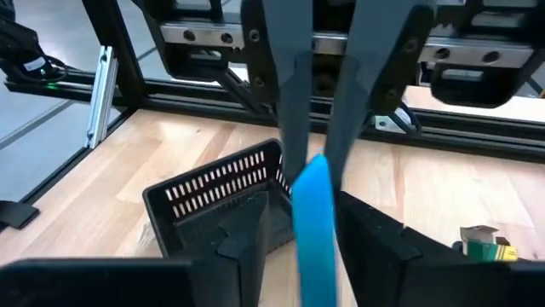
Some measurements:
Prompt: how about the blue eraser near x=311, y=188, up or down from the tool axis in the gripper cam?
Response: Up.

